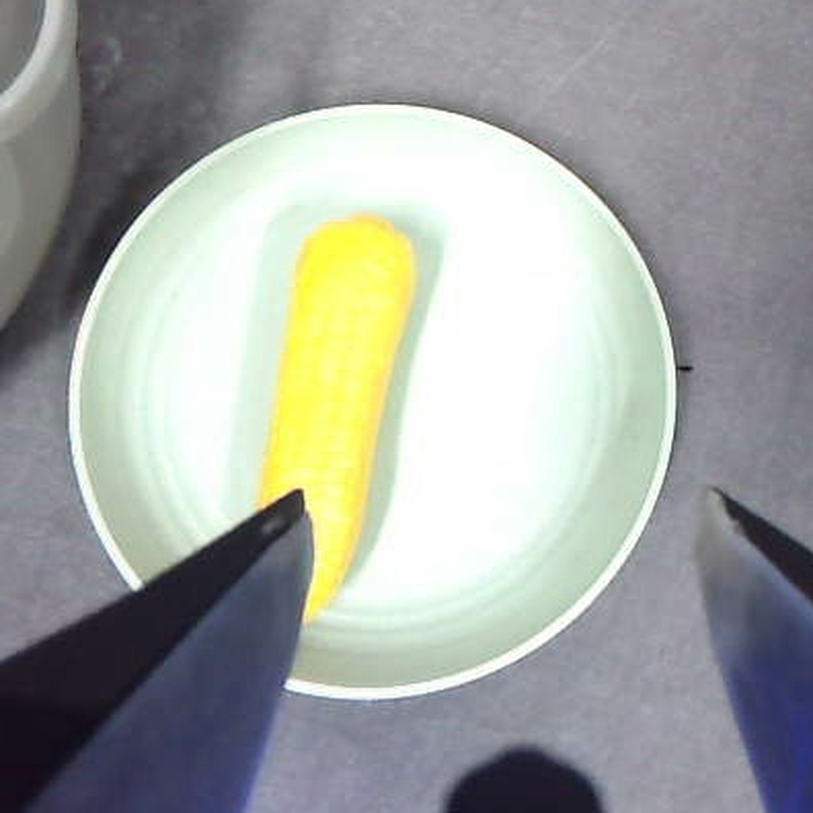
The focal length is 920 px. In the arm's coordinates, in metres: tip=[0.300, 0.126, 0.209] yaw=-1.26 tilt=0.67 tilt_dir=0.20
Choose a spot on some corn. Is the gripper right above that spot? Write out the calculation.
Corn: at (354, 286)
Where the gripper would land: (453, 570)
Offset right in the image: about -0.037 m
Offset up in the image: about 0.088 m
Image right, in the arm's axes = (cos(yaw), sin(yaw)) = (cos(-1.26), sin(-1.26)) = (0.306, -0.952)
Image up, in the arm's axes = (-sin(yaw), cos(yaw)) = (0.952, 0.306)
Move = offset right * image right + offset up * image up = -0.037 * (0.306, -0.952) + 0.088 * (0.952, 0.306) = (0.072, 0.062) m
New position = tip + move = (0.300, 0.126) + (0.072, 0.062) = (0.372, 0.188) m
Distance to move = sqrt(0.072^2 + 0.062^2) = 0.095 m
Lined up (within 0.02 m)? 0.095 >= 0.02, so no
